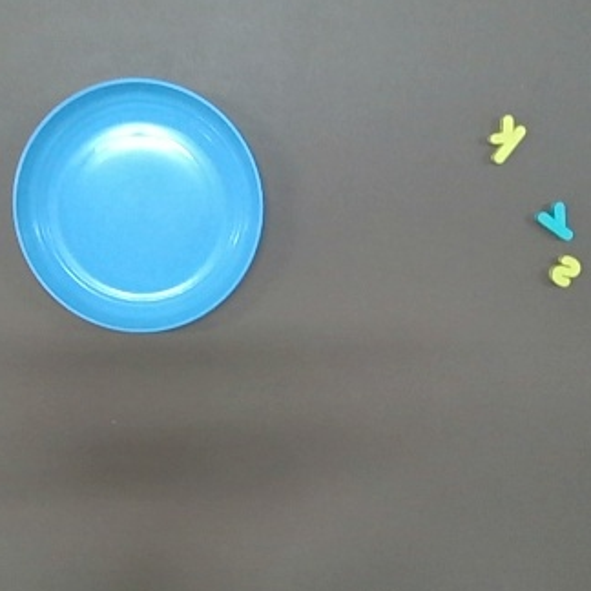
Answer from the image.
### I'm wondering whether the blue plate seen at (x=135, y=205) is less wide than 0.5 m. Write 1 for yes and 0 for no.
1

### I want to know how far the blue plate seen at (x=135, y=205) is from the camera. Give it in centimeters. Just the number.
57

